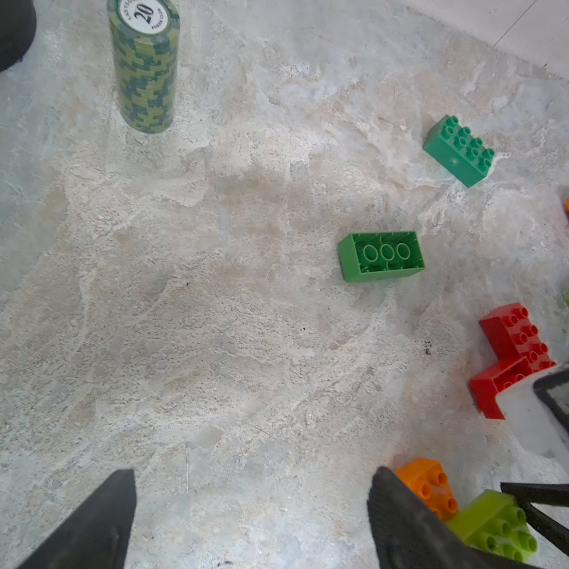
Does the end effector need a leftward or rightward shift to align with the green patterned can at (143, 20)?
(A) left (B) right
(A) left
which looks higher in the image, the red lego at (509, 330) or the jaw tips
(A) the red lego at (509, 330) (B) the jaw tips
(A) the red lego at (509, 330)
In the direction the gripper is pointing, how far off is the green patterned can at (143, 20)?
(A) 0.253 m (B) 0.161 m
(B) 0.161 m
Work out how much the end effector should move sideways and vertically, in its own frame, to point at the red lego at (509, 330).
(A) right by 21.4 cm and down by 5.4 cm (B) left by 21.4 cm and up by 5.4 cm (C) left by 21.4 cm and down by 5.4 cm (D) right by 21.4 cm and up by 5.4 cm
(A) right by 21.4 cm and down by 5.4 cm
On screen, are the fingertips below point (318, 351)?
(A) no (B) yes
(B) yes
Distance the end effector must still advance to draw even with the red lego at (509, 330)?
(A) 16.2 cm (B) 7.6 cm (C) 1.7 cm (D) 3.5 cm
(A) 16.2 cm
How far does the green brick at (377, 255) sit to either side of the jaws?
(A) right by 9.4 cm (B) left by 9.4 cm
(A) right by 9.4 cm
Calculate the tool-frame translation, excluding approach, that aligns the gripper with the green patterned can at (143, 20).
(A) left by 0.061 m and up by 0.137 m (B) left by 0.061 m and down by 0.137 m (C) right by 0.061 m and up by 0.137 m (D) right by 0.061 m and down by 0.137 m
(A) left by 0.061 m and up by 0.137 m
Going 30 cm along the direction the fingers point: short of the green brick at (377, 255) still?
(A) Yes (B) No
(B) No
